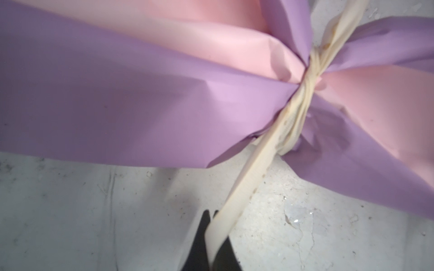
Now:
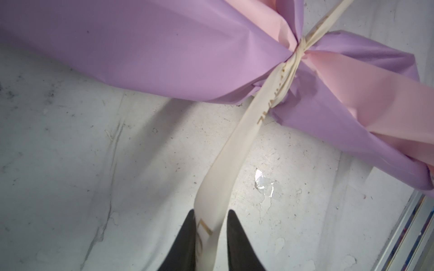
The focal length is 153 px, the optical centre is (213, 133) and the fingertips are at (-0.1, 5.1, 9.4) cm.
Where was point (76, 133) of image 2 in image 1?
[71, 193]
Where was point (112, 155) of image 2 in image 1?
[109, 211]
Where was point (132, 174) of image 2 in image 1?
[133, 228]
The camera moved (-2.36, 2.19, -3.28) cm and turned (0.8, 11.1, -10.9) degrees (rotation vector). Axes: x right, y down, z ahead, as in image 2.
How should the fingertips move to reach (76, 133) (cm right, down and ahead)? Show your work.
In image 1: (71, 193)
Lens distortion: small
With the camera's turn undone = (71, 193) rotated by (-0.8, -11.1, 10.9) degrees = (-11, 173)
Disparity in x = -11 - 76 = -87 px
Pixels from centre = -11 - 213 = -224 px
Depth = (focal length * move right - pixels from centre * move ahead) / disparity = (153 * (-2.36) - (-224) * (-3.28)) / (-87) = (-361.08 - 734.72) / (-87) = -1095.8 / (-87) = 12.6 cm
Right of the camera = (x - centre x) * depth / focal length = (76 - 213) * 12.6 / 153 = -11.3 cm
Down from the camera = (y - centre y) * depth / focal length = (133 - 133) * 12.6 / 153 = 0.0 cm
From the fingertips = (right, down, depth) - fingertips = (-11.3, 0.0, 12.6) - (-0.1, 5.1, 9.4) = (-11.2, -5.1, 3.2) cm
If I closed now, would that point be between the fingertips? no
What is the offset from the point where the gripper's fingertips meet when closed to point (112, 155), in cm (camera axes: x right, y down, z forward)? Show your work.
In image 1: (109, 211)
Lens distortion: small
With the camera's turn undone = (109, 211) rotated by (-0.8, -11.1, 10.9) degrees = (40, 200)
Disparity in x = 40 - 112 = -72 px
Pixels from centre = 40 - 213 = -173 px
Depth = (focal length * move right - pixels from centre * move ahead) / disparity = (153 * (-2.36) - (-173) * (-3.28)) / (-72) = (-361.08 - 567.44) / (-72) = -928.52 / (-72) = 12.9 cm
Right of the camera = (x - centre x) * depth / focal length = (112 - 213) * 12.9 / 153 = -8.5 cm
Down from the camera = (y - centre y) * depth / focal length = (155 - 133) * 12.9 / 153 = 1.9 cm
From the fingertips = (right, down, depth) - fingertips = (-8.5, 1.9, 12.9) - (-0.1, 5.1, 9.4) = (-8.4, -3.2, 3.5) cm
If I closed now, would that point be between the fingertips? no
